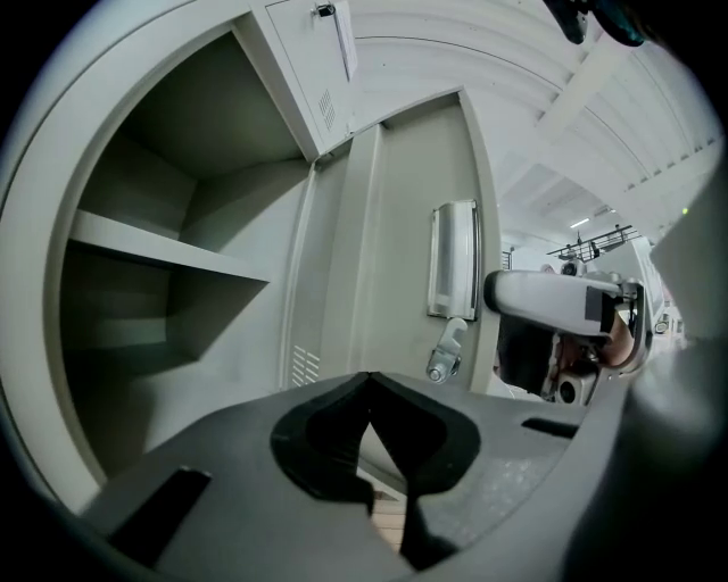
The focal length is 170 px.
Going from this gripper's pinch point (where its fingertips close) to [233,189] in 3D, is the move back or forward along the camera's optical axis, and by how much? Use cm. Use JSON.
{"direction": "forward", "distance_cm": 18.8}

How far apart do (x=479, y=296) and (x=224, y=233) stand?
1.408 feet

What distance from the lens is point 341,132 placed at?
1.051ft

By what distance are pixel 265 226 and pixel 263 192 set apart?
0.08 metres

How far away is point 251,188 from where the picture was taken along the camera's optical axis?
0.29m

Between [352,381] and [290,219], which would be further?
[290,219]

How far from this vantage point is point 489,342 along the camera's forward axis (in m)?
0.09

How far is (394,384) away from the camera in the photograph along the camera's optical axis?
0.09 meters

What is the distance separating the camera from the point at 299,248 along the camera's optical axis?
257mm

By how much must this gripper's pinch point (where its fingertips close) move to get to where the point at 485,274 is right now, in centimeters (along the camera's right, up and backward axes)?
(6.6, 6.3, 1.6)

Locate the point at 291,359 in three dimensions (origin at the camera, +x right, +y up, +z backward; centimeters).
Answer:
(-11.5, -10.9, -24.6)

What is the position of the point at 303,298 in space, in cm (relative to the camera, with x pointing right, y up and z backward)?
(-9.1, -1.2, -24.4)

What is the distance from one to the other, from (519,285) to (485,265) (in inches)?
1.03

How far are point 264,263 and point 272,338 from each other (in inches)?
5.09

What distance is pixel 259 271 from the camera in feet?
0.82

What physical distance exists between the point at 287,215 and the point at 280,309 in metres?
0.17

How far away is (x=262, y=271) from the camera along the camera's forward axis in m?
0.26

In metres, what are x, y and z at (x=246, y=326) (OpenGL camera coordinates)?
(-0.210, -0.065, -0.266)

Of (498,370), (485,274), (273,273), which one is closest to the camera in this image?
(485,274)

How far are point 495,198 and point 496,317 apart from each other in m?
0.08

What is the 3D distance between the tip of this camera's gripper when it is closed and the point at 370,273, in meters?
0.08

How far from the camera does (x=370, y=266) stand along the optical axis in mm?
158

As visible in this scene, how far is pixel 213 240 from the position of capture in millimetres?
292

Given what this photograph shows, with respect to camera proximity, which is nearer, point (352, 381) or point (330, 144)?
point (352, 381)

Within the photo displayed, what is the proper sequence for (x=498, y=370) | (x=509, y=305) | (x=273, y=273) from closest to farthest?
(x=509, y=305)
(x=498, y=370)
(x=273, y=273)

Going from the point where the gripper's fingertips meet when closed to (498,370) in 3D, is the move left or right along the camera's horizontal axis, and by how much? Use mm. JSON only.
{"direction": "right", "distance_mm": 106}

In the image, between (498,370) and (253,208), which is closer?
(498,370)
